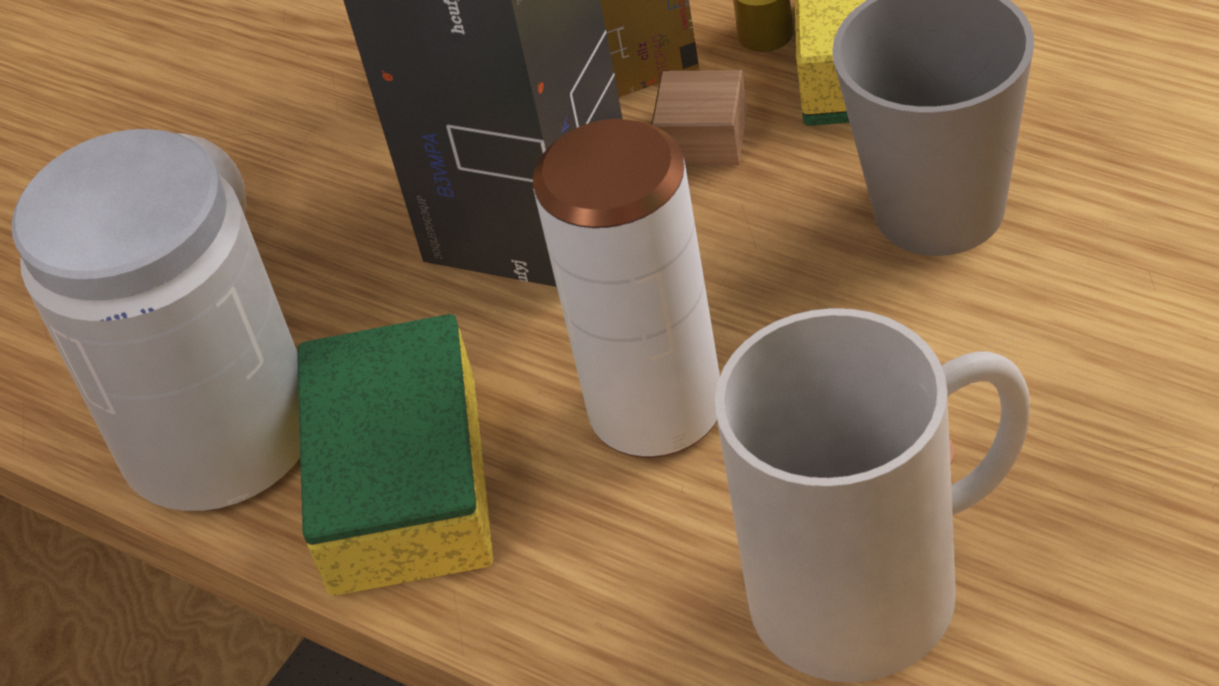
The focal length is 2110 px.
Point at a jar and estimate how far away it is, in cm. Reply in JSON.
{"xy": [163, 316], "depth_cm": 74.0}
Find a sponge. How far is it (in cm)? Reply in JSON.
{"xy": [391, 456], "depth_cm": 77.8}
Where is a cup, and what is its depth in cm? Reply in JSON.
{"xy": [935, 151], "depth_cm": 80.4}
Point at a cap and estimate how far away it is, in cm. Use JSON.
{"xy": [764, 23], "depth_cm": 94.5}
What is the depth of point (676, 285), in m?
0.74
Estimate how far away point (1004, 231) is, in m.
0.86
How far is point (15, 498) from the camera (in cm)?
87.8
